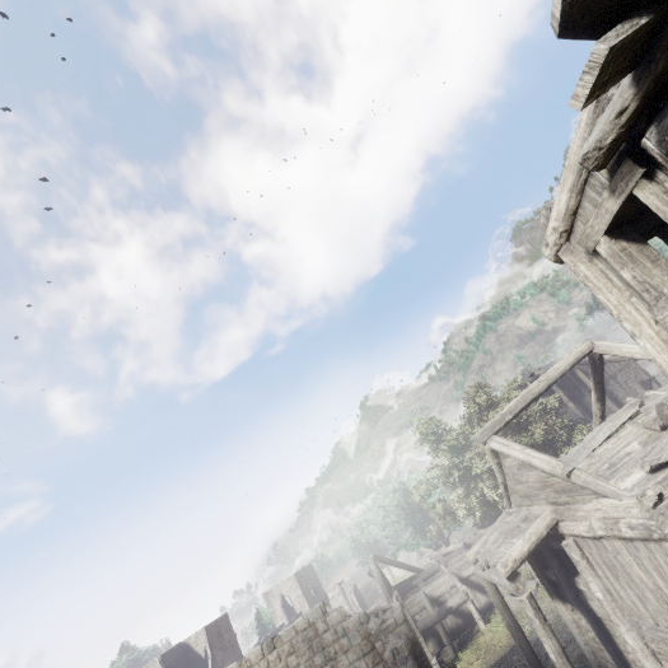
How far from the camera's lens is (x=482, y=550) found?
586 inches

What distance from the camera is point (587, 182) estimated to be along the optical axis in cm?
486

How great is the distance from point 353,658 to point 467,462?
12278mm

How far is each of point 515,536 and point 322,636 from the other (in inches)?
311

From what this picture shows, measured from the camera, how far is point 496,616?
2434cm

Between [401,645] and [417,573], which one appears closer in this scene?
[401,645]

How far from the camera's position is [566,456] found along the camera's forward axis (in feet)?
33.0

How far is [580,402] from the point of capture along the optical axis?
105 feet

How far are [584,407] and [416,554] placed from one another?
50516mm

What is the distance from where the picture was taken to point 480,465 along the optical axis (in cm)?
2187

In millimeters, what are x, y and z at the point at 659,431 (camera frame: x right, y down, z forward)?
(7453, 2235, 9171)

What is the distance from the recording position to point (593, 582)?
36.0ft

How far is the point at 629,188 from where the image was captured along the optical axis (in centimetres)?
434

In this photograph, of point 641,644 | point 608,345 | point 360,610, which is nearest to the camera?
point 641,644

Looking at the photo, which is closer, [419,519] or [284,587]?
[419,519]

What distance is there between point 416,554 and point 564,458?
231ft

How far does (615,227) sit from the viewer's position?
4976 mm

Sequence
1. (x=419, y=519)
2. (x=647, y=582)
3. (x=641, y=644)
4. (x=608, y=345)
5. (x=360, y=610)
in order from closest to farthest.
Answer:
(x=647, y=582) → (x=641, y=644) → (x=608, y=345) → (x=419, y=519) → (x=360, y=610)

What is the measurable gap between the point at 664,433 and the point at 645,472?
127cm

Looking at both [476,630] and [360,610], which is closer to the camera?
[476,630]

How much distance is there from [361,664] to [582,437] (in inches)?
629

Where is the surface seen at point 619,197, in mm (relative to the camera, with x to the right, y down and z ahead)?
(3196, -1522, 4496)

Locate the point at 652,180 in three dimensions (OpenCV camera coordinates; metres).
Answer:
(3.32, -1.60, 4.19)
